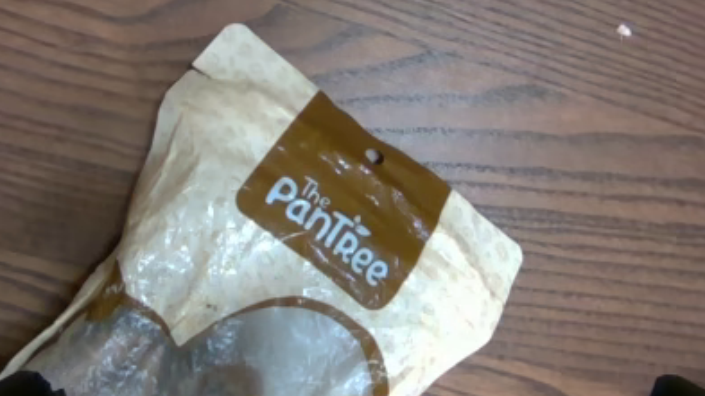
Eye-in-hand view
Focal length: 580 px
Prompt: Is pixel 232,124 less than 4 inches out from the lens? True or false?
Response: false

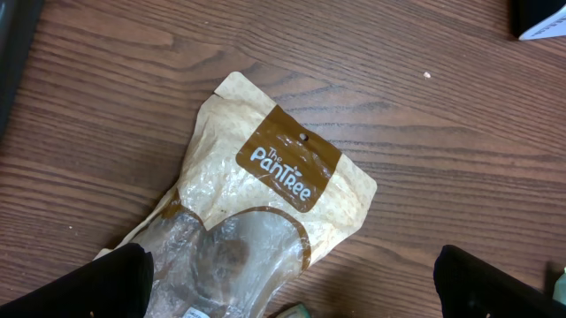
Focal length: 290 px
Prompt: Is pixel 288,41 less than 5.8 inches out from the lens? True or false?
Response: false

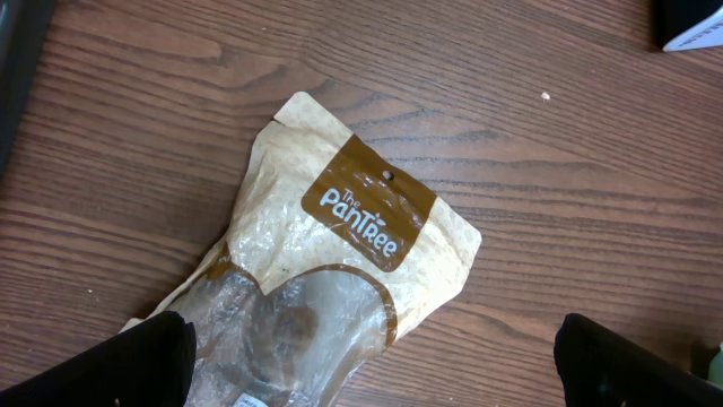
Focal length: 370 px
Prompt: Is pixel 188,155 less than 4 inches out from the lens? True or false?
Response: false

